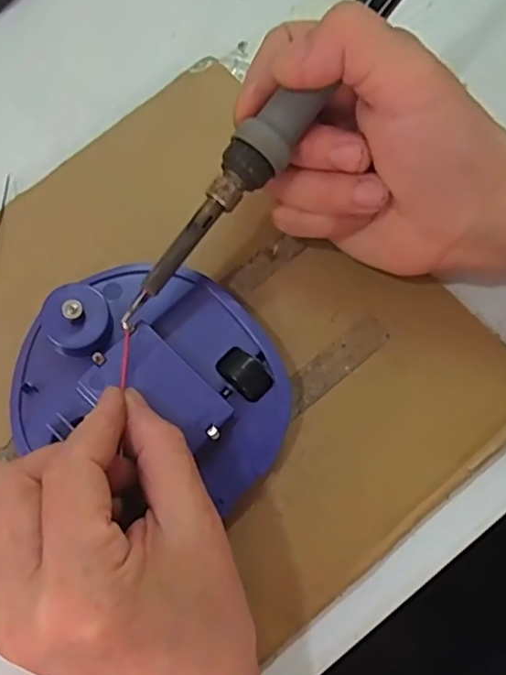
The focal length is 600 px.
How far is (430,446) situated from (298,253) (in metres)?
0.10

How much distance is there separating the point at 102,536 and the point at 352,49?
175mm

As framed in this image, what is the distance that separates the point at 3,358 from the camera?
0.829 ft

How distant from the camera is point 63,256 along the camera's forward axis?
0.881 ft

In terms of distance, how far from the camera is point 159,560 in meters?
0.17

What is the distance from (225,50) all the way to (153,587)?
0.862 feet

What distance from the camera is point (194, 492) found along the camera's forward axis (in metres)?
0.20

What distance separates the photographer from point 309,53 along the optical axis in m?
0.22

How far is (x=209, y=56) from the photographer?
315mm

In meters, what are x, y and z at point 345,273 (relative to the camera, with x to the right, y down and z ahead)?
(0.038, -0.027, 0.282)

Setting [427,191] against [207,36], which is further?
[207,36]

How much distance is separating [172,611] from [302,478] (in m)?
0.10

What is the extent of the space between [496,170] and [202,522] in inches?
6.33

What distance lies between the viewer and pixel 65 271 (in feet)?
0.87

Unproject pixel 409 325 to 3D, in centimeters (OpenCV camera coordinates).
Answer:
(6.6, -0.3, 28.0)

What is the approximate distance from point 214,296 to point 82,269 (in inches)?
2.47

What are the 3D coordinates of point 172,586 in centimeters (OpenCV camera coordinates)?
(-2.5, 7.5, 17.0)

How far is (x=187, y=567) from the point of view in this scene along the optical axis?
17.8 cm

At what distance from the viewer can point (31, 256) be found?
0.875 ft
